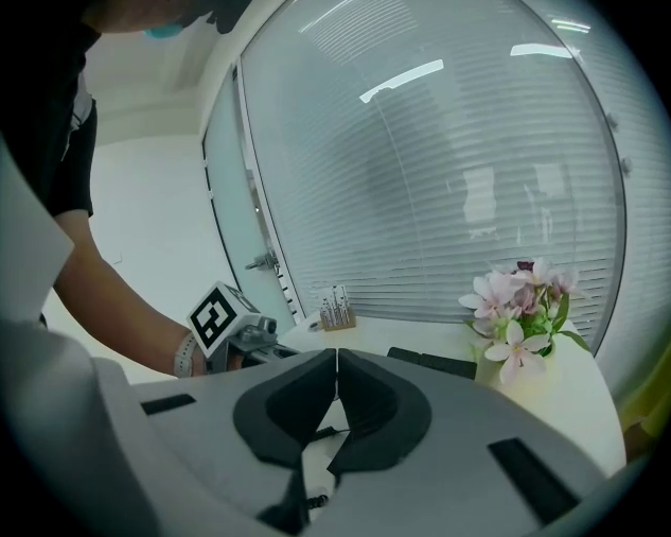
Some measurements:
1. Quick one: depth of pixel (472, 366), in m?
0.140 meters
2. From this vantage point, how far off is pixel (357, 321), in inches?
20.0 inches
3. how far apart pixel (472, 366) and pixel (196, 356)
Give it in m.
0.337 meters
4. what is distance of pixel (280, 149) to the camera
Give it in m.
0.521 meters
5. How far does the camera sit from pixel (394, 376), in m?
0.065 meters
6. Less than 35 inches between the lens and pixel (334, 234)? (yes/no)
Yes
